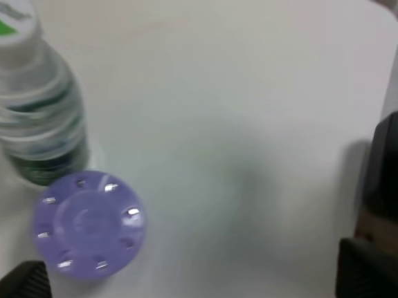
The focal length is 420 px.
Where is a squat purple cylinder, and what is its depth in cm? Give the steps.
Location: (87, 224)
Endpoints: (38, 251), (138, 200)
Apparent span = √((138 − 38)² + (251 − 200)²) = 112 px
Physical span ≈ 7.1 cm
Depth = focal length × physical span ÷ apparent span = 420 × 7.1 ÷ 112 = 26.6 cm
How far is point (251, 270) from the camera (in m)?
0.342
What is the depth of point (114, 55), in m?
0.388
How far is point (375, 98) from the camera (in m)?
0.434
